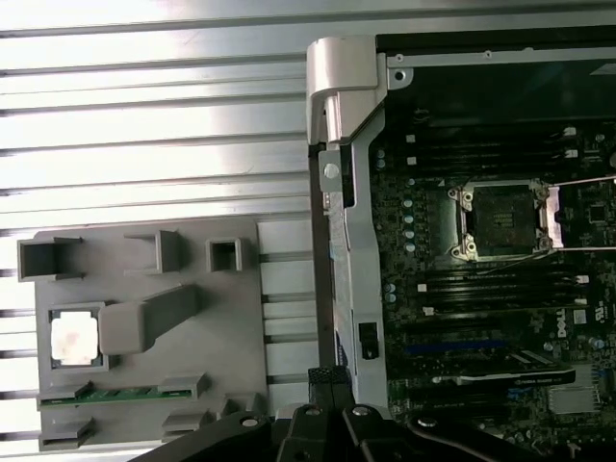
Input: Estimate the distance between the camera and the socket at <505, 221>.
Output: 0.356 metres
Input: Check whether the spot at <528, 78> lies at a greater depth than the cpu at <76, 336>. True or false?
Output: false
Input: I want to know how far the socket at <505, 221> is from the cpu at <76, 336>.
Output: 0.415 metres
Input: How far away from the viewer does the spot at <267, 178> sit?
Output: 0.378 metres
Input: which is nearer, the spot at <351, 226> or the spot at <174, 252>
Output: the spot at <351, 226>
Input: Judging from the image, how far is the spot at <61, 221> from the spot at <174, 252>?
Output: 0.123 metres
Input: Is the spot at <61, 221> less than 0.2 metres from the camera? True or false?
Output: false
